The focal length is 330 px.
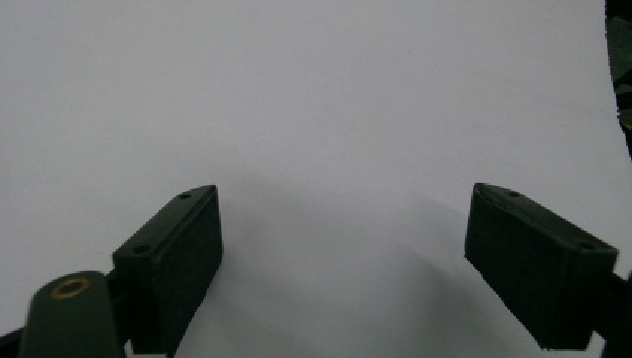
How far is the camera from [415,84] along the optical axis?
164 millimetres

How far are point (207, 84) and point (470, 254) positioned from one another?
0.398 ft

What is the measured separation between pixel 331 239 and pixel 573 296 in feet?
0.221

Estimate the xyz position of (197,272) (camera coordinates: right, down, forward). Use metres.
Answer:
(-0.027, 0.022, 0.074)

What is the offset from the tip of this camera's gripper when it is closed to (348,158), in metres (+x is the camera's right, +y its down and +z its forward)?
(0.004, -0.015, 0.020)

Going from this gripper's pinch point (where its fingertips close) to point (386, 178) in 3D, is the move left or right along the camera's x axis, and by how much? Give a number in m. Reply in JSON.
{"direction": "right", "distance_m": 0.020}

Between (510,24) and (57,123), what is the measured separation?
256 millimetres

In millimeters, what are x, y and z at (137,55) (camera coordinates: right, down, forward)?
(-79, -55, 143)

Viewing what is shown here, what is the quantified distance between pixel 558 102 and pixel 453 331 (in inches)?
5.68

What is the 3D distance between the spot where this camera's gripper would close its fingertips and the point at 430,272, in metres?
0.041

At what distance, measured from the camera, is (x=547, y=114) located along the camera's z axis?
0.551 feet

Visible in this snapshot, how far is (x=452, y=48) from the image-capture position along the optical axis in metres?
0.187

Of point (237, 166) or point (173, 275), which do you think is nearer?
point (173, 275)

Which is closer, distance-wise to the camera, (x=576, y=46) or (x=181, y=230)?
(x=181, y=230)

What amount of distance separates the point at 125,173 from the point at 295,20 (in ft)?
0.394

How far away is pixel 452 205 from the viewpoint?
129 millimetres

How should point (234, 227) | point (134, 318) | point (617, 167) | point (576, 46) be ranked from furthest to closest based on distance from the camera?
point (576, 46)
point (617, 167)
point (234, 227)
point (134, 318)

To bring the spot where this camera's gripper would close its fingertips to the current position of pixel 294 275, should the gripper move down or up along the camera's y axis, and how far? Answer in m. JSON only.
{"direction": "down", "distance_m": 0.025}

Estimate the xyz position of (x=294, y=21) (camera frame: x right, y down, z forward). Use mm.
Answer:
(-11, -85, 176)

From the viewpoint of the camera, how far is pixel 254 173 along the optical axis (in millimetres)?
122

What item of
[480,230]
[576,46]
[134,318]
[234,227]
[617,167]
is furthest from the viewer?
[576,46]

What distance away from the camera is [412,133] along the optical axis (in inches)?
5.74

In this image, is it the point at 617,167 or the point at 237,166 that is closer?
the point at 237,166

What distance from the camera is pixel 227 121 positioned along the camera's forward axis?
132 millimetres

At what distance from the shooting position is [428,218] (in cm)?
12.4

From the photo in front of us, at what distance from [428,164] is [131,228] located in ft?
0.376

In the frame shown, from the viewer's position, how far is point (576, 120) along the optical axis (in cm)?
16.9
